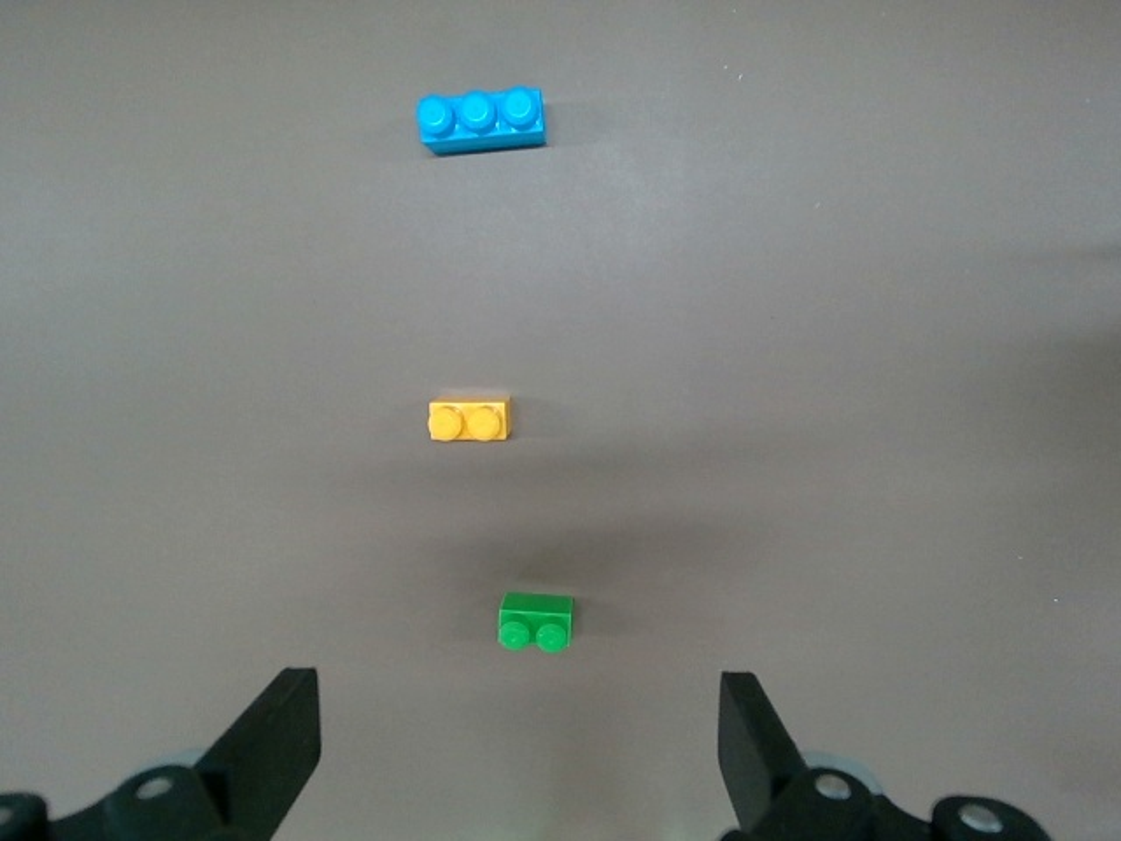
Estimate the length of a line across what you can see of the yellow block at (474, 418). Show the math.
Actual span: about 6.3 cm
Edges: (429, 420), (508, 418)
Span in the image = sqrt((508 - 429)^2 + (420 - 418)^2) = 79 px
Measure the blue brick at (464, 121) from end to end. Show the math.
Actual span: about 9.4 cm
Edges: (419, 126), (543, 115)
Span in the image = sqrt((543 - 419)^2 + (126 - 115)^2) = 124 px
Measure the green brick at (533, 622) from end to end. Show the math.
Actual span: about 6.3 cm
Edges: (498, 620), (571, 625)
Span in the image = sqrt((571 - 498)^2 + (625 - 620)^2) = 73 px
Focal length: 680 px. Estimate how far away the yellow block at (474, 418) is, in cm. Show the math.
Distance = focal length * actual span / span in the image = 680 * 6.3 / 79 = 54.2 cm
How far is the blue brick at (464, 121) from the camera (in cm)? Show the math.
Distance = focal length * actual span / span in the image = 680 * 9.4 / 124 = 51.5 cm
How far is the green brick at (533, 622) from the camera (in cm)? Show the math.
Distance = focal length * actual span / span in the image = 680 * 6.3 / 73 = 58.7 cm
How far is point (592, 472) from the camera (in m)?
0.60
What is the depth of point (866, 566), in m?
0.61
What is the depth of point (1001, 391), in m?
0.57
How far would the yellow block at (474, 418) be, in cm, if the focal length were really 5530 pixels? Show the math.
Distance = focal length * actual span / span in the image = 5530 * 6.3 / 79 = 441.0 cm
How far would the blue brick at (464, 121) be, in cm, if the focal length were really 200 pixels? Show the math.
Distance = focal length * actual span / span in the image = 200 * 9.4 / 124 = 15.2 cm
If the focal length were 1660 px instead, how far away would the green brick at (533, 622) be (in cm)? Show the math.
Distance = focal length * actual span / span in the image = 1660 * 6.3 / 73 = 143.3 cm
